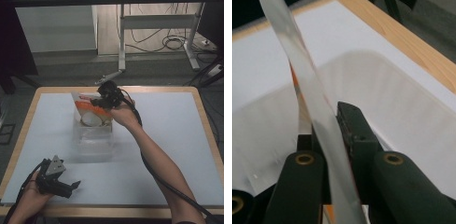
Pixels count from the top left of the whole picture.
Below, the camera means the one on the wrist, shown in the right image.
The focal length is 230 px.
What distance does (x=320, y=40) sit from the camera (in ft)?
1.170

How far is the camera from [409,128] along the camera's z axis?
0.220 m

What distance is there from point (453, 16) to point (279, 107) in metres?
1.602

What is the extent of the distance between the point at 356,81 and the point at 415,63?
5.57 inches

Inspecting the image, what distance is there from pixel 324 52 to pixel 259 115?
18.8 centimetres

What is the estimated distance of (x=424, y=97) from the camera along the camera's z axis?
0.632 ft

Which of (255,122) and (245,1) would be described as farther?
(245,1)

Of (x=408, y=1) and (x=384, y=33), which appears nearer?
(x=384, y=33)

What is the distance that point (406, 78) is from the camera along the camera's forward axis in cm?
19.9

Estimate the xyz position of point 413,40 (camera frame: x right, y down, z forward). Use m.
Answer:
(0.112, -0.115, 0.392)

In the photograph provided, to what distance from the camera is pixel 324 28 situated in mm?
374

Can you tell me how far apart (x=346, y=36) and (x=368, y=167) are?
0.317 m

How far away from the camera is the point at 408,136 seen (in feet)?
0.740

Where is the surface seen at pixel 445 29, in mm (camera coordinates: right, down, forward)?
(590, -485, 1434)

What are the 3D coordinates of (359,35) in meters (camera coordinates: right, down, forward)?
(0.023, -0.119, 0.367)

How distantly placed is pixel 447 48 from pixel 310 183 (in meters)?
1.452

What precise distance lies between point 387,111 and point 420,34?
130.9 cm

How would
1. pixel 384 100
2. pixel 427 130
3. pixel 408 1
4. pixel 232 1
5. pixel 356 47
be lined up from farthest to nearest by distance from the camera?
1. pixel 408 1
2. pixel 232 1
3. pixel 356 47
4. pixel 384 100
5. pixel 427 130

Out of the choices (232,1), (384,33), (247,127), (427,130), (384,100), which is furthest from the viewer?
(232,1)

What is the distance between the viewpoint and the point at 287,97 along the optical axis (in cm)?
19.0

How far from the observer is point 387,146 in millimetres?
258

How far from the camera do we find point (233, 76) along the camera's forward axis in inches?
11.93
